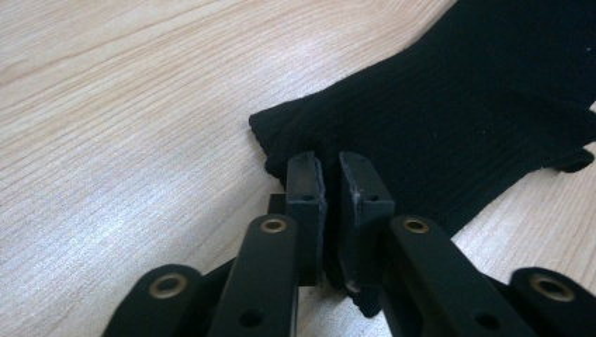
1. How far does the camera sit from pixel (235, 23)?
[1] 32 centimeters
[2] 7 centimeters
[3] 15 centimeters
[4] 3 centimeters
[3] 15 centimeters
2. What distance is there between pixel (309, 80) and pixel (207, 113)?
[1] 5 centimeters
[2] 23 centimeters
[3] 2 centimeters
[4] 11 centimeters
[1] 5 centimeters
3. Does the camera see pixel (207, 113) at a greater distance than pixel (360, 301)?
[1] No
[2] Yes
[2] Yes
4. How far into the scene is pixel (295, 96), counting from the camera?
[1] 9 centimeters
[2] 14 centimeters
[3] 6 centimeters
[2] 14 centimeters
